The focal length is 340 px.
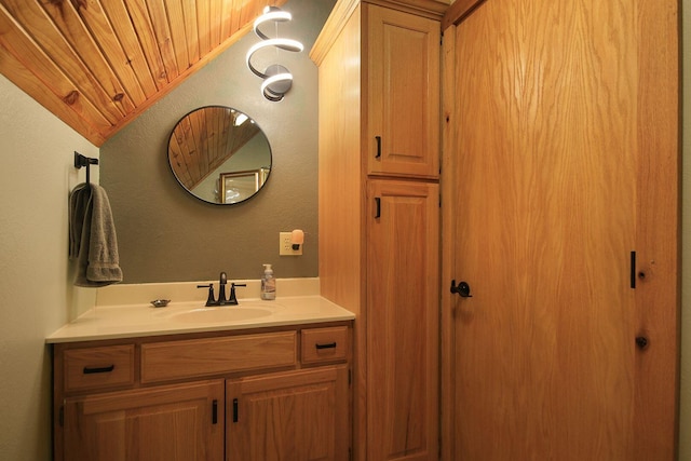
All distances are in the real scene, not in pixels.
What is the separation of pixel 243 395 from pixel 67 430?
1.87 ft

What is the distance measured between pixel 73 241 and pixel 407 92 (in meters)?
1.49

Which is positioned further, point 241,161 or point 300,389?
point 241,161

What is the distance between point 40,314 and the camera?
1099 millimetres

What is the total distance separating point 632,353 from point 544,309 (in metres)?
0.25

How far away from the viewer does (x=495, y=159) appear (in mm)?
1262

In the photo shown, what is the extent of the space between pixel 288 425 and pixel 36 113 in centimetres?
141

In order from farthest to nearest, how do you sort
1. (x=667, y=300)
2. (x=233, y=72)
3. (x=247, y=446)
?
(x=233, y=72) > (x=247, y=446) > (x=667, y=300)

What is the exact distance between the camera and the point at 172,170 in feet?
5.74

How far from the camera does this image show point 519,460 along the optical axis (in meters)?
1.16

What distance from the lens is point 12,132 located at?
0.94 metres

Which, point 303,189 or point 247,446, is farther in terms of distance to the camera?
point 303,189

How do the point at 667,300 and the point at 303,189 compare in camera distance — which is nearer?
the point at 667,300

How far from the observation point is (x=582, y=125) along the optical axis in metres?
0.96

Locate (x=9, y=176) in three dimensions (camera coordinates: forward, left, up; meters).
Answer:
(0.93, 0.92, 0.15)

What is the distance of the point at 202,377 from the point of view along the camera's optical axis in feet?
4.26

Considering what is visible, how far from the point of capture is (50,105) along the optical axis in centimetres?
113

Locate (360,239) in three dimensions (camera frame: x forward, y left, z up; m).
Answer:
(1.43, -0.06, -0.04)

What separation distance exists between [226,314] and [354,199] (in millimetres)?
854

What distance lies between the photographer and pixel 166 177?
5.75ft

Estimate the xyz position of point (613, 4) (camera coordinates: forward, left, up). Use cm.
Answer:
(87, -69, 58)

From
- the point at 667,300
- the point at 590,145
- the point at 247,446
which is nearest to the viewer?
the point at 667,300

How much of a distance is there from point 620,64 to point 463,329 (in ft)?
3.38
